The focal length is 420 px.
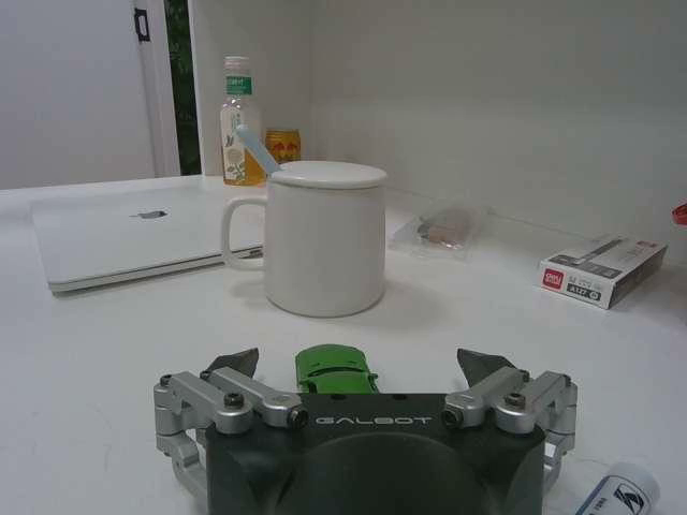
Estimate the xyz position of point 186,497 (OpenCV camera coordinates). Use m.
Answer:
(-0.057, 0.089, 0.158)

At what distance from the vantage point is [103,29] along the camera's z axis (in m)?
1.787

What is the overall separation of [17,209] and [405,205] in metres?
0.527

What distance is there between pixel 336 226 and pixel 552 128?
1.202 ft

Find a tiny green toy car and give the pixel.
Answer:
[335, 370]

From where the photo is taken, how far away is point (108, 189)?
2.225 feet

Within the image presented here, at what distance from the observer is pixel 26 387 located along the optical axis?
0.699ft

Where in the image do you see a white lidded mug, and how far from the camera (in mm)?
(324, 239), 277 mm

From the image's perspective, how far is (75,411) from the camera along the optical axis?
7.80 inches

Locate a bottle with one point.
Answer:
[238, 120]

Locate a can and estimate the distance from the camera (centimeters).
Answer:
(281, 145), 74.4 centimeters

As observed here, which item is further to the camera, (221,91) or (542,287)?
(221,91)

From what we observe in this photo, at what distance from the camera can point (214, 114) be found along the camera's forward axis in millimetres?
774

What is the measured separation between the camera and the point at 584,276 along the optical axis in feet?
1.073

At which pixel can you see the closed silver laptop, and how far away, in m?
(130, 230), 0.436 m

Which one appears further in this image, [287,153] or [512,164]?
[287,153]

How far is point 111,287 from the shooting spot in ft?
1.076

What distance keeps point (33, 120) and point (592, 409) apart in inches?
85.87

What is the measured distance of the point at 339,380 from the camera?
0.634 ft

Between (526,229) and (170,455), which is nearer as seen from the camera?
(170,455)

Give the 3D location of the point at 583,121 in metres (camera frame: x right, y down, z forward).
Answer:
(0.276, -0.158, 0.469)

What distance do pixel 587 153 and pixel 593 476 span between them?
40.6cm
